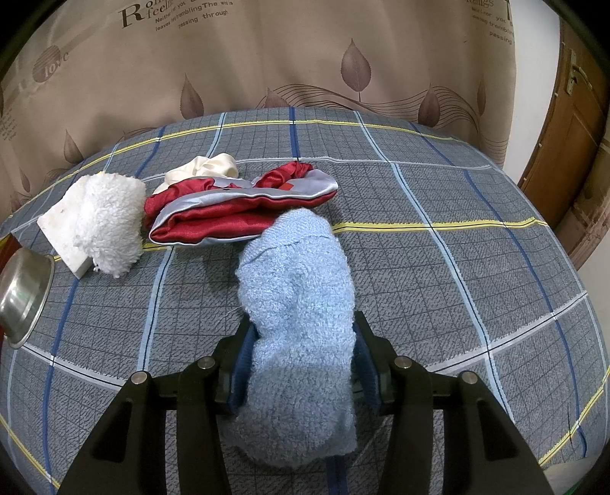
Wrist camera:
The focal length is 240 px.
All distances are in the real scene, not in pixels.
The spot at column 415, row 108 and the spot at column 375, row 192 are 0.284 meters apart.
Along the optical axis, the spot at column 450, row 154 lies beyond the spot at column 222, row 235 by 0.172 meters.
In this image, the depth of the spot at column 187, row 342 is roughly 0.112 meters.
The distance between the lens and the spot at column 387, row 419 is 0.088 meters.
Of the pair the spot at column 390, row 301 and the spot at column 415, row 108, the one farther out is the spot at column 415, row 108.
